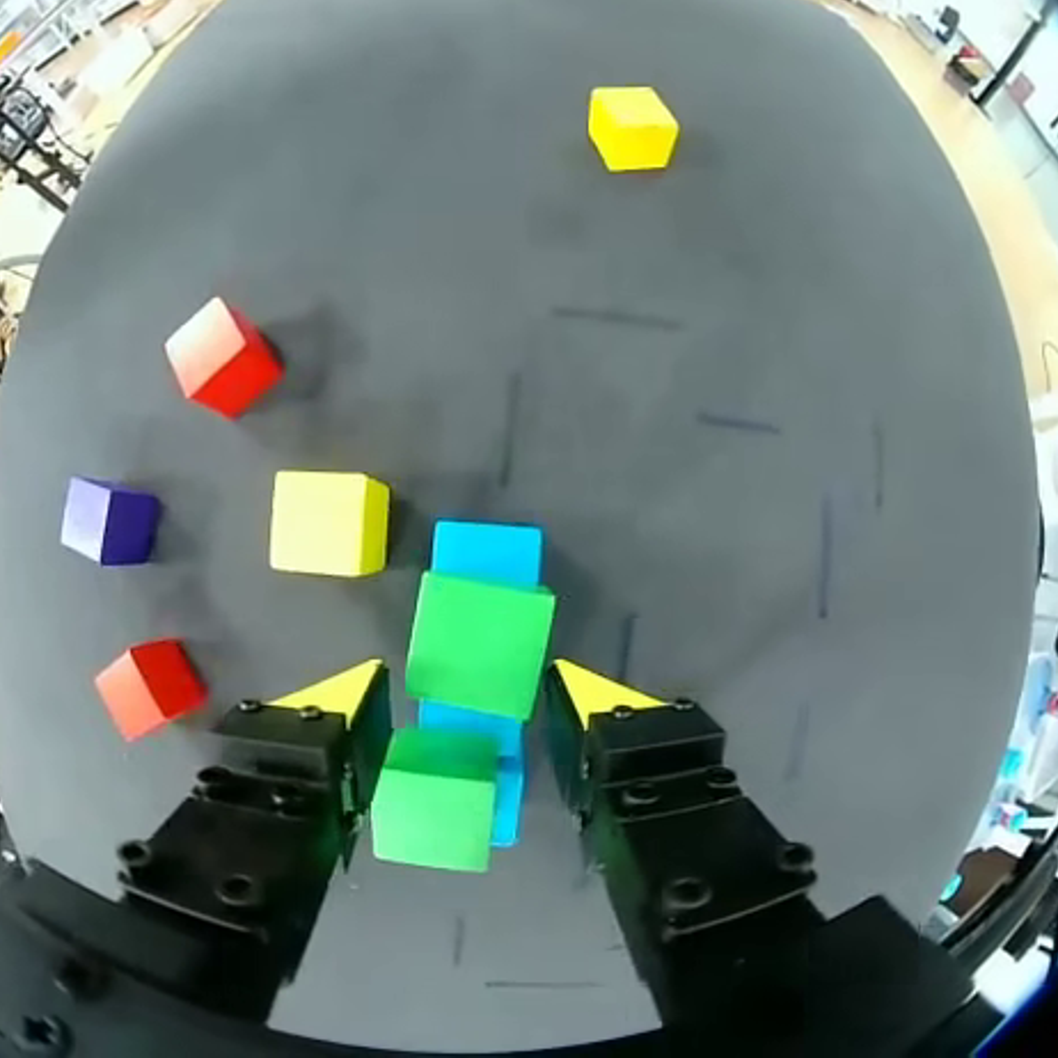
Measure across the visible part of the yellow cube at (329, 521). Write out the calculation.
Actual size ≈ 3.0 cm
Edges: (327, 573), (331, 472)
Size in pixels = √((331 − 327)² + (573 − 472)²) = 101 px
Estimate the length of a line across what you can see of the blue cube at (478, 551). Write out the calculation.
Actual size ≈ 2.9 cm
Edges: (434, 549), (539, 556)
Size in pixels = √((539 − 434)² + (556 − 549)²) = 105 px
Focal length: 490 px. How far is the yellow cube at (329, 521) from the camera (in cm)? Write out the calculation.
Distance from the camera = focal length × actual size ÷ size in pixels = 490 × 3.0 ÷ 101 = 14.6 cm
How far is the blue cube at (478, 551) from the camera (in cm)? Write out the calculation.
Distance from the camera = focal length × actual size ÷ size in pixels = 490 × 2.9 ÷ 105 = 13.5 cm
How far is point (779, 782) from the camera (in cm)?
14.4
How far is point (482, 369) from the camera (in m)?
0.170
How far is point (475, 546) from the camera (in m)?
0.132
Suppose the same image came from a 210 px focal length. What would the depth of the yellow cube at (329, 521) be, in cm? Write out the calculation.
Distance from the camera = focal length × actual size ÷ size in pixels = 210 × 3.0 ÷ 101 = 6.2 cm
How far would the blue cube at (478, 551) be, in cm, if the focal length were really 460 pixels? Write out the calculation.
Distance from the camera = focal length × actual size ÷ size in pixels = 460 × 2.9 ÷ 105 = 12.7 cm
